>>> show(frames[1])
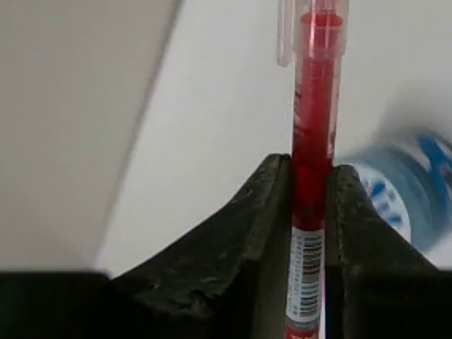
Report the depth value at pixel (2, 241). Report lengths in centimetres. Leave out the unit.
48.3
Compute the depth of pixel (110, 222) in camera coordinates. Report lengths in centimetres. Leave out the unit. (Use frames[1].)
56.4
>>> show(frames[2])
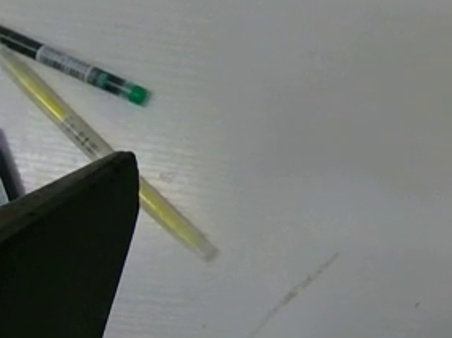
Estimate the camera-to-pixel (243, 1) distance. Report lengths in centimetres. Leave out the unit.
33.8
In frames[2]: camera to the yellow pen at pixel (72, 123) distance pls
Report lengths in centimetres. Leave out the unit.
34.0
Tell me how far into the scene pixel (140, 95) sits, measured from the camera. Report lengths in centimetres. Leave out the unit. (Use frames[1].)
48.2
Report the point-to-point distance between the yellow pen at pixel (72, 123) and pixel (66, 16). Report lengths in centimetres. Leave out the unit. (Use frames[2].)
6.0
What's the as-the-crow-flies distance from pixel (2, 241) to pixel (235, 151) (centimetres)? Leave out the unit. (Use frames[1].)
18.1
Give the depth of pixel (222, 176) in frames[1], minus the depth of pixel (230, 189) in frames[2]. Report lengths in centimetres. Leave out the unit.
12.7
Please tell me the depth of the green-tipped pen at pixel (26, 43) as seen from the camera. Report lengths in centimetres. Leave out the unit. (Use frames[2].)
34.5
